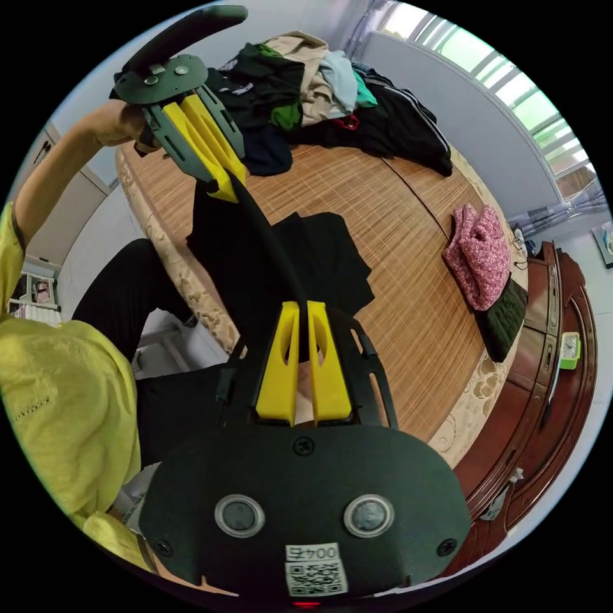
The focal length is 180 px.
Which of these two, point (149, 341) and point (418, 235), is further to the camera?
point (149, 341)

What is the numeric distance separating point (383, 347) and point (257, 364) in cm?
38.7

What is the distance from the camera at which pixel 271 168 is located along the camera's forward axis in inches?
14.60

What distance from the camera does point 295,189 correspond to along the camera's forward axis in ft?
1.278

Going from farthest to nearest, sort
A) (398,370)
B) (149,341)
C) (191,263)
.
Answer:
(149,341) > (398,370) > (191,263)

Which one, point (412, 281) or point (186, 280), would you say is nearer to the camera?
point (186, 280)

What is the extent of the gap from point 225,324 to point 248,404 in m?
0.318

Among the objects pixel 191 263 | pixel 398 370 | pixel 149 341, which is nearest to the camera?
pixel 191 263

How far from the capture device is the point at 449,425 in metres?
0.424

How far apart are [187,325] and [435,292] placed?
1.031 m

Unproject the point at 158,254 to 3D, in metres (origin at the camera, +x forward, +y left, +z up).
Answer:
(0.346, 0.382, 0.146)

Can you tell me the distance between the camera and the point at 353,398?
0.065 meters

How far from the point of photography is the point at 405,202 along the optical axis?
1.455 feet

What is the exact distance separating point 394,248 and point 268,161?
16.00 inches

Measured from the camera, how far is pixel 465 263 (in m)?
0.404

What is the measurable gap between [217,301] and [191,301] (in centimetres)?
7.3

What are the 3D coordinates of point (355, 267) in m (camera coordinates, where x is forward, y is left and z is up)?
(0.385, -0.108, 0.100)

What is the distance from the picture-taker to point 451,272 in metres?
0.461

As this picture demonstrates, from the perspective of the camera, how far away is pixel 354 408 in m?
0.062

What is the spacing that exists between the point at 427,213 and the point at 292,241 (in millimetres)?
467

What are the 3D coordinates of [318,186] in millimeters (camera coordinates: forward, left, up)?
(401, -27, 326)

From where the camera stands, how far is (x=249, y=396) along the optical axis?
6.4 cm

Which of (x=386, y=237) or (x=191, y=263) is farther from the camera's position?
(x=386, y=237)
